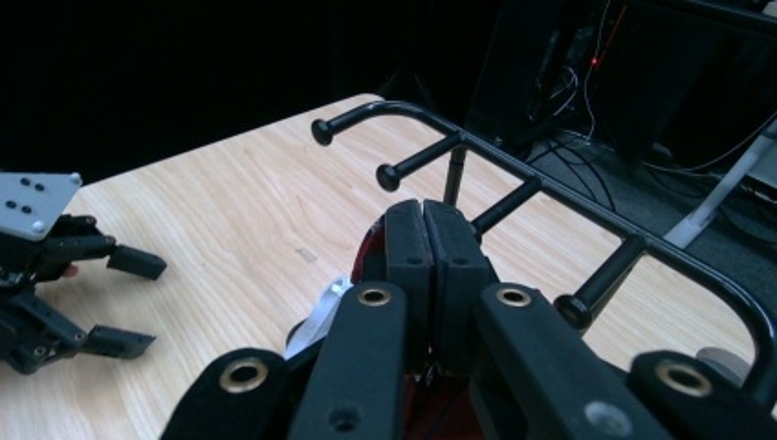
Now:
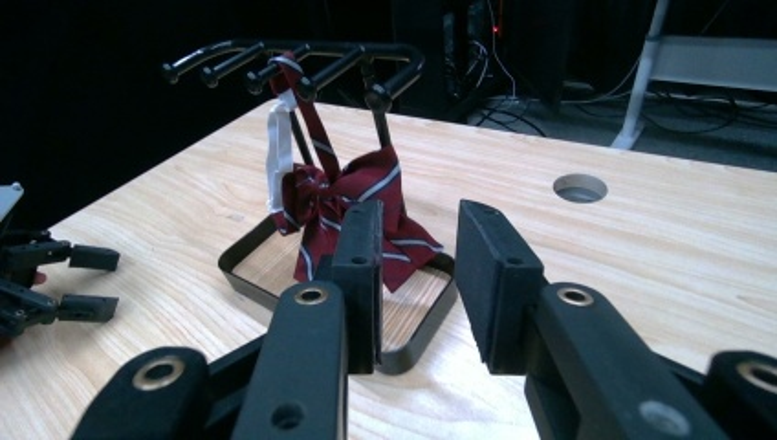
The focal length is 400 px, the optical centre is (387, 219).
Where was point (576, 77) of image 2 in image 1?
[659, 139]
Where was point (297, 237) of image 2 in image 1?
hidden
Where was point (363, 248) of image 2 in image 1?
on the gripper
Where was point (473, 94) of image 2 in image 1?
[548, 122]
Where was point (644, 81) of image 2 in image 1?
[740, 174]
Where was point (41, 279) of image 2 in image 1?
[72, 272]
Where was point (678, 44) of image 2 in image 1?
out of view
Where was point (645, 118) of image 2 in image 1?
[719, 208]
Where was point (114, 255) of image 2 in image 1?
[161, 266]
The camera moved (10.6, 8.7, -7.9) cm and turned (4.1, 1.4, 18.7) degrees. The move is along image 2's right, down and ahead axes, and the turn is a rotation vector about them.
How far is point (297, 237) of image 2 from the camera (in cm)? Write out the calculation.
In image 1: hidden, so can't triangulate
Depth by eye ≈ 39.1 cm
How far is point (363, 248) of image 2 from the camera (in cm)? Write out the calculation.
In image 1: it moves with the camera, so can't triangulate
Depth by eye ≈ 8.1 cm
